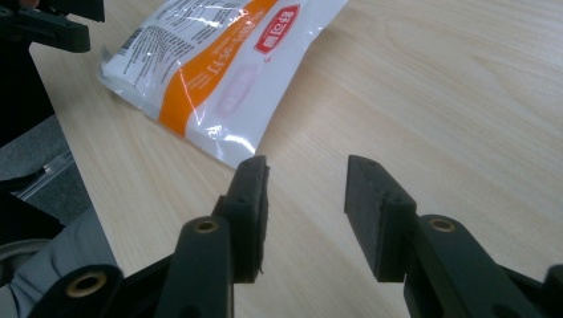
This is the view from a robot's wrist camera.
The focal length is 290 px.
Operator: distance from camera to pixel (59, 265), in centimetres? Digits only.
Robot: 27.5
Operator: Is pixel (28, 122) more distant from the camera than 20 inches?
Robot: Yep.
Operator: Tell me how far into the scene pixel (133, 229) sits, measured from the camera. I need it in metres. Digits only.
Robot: 0.198
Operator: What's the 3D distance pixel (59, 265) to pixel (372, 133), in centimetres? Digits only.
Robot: 31.1
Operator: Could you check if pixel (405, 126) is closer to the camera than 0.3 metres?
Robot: Yep.
